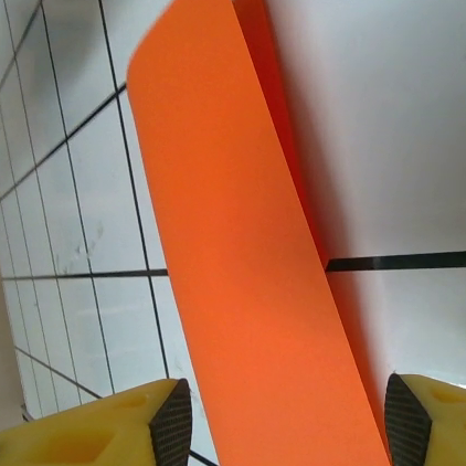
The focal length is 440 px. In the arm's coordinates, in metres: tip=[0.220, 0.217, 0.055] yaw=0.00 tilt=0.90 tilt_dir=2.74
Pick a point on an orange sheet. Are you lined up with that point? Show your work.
Orange sheet: pixel (295, 432)
Going straight down, the gripper lands at: (407, 342)
Error right in the picture ≈ -0.041 m
Error up in the picture ≈ -0.044 m
Picture right, in the arm's axes = (cos(yaw), sin(yaw)) = (cos(0.00), sin(0.00)) = (1.000, 0.000)
Picture up, in the arm's axes = (-sin(yaw), cos(yaw)) = (0.000, 1.000)
Move = error right × picture right + error up × picture up = -0.041 × (1.000, 0.000) + (-0.044) × (0.000, 1.000) = (-0.041, -0.044) m
Target = tip + move = (0.220, 0.217) + (-0.041, -0.044) = (0.179, 0.173) m
Length of the move = √((-0.041)² + (-0.044)²) = 0.060 m
Lined up (within 0.02 m)? 0.060 ≥ 0.02, so no
